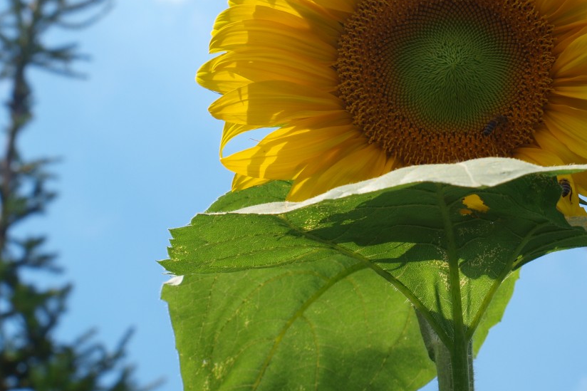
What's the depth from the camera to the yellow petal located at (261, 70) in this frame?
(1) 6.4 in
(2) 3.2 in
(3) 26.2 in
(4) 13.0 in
3
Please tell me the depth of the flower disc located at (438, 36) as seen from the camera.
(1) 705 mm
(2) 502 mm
1
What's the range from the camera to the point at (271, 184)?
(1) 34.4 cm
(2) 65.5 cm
2
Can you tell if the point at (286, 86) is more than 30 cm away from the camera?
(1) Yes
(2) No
1
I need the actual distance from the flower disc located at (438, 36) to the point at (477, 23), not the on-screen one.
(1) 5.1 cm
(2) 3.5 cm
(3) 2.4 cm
3
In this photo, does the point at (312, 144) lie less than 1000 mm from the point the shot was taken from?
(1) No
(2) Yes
2
